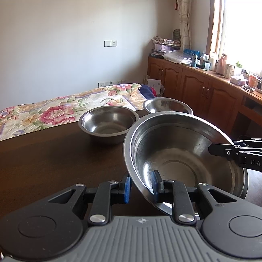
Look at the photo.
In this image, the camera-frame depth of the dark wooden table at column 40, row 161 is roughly 9.3 inches.
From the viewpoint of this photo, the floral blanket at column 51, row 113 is 35.2 inches away.
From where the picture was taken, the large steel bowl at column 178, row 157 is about 7.9 inches away.
